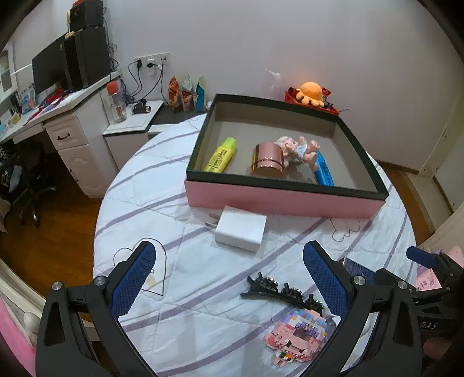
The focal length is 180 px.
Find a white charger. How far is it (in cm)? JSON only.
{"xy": [239, 228], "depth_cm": 18.6}
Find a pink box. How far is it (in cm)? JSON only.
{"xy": [358, 194], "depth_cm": 18.4}
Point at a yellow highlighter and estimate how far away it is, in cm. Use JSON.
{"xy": [219, 160], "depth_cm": 25.6}
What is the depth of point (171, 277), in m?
0.16
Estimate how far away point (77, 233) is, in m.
0.87
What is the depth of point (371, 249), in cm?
18.5
